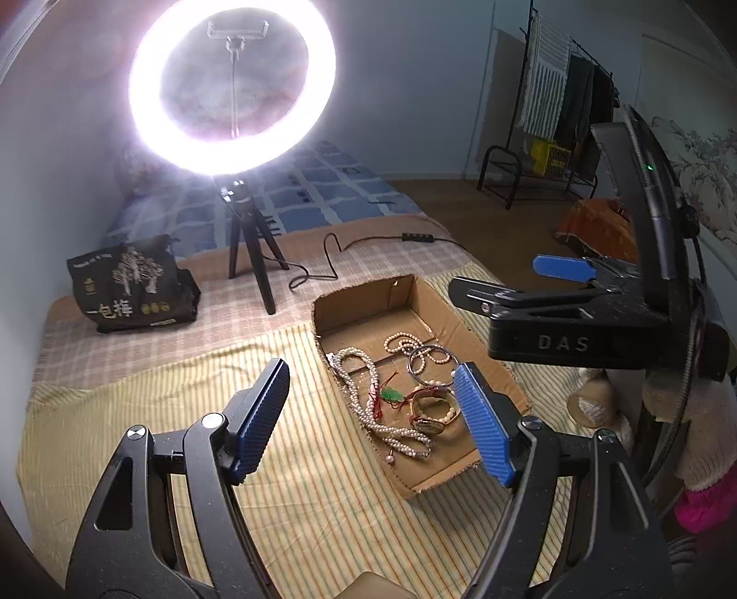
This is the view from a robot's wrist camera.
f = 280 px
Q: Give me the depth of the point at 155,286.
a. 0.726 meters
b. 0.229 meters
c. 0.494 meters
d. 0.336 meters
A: d
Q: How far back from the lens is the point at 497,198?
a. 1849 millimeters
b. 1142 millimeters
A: a
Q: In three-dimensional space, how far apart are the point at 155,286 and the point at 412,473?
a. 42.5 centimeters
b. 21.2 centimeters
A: a
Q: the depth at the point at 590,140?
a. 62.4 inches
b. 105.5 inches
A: a
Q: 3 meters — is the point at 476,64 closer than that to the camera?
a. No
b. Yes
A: b
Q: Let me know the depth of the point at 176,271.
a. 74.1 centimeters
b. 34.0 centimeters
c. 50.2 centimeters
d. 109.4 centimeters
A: b
